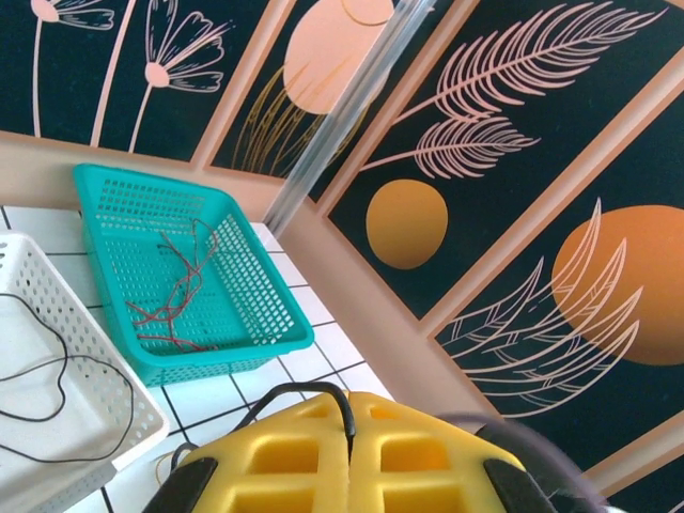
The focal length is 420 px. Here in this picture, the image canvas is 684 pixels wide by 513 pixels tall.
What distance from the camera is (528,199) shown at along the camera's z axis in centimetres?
69.5

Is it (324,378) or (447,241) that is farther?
(447,241)

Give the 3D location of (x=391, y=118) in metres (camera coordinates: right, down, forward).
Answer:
(0.103, -0.280, 0.840)

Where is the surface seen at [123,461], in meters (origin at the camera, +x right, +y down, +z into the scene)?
(-0.186, 0.174, 0.360)

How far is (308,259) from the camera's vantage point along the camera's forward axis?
977mm

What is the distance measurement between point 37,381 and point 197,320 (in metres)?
0.224

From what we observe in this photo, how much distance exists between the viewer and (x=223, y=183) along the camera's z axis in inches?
33.16

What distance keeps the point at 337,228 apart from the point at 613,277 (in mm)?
523

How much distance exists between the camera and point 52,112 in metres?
0.554

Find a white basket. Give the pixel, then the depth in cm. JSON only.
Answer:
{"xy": [107, 347], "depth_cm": 43.3}

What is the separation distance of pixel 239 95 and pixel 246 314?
0.369m

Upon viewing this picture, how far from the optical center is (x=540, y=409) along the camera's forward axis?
2.273 ft

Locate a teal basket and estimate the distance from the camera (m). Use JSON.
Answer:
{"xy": [214, 357], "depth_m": 0.474}

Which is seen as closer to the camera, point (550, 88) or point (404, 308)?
point (550, 88)

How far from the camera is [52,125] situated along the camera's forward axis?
0.566 meters

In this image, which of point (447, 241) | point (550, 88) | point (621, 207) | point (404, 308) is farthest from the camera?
point (404, 308)

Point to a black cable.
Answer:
[321,389]

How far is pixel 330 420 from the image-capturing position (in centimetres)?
7.7

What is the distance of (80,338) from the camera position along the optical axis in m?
0.452

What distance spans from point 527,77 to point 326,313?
1.818 ft
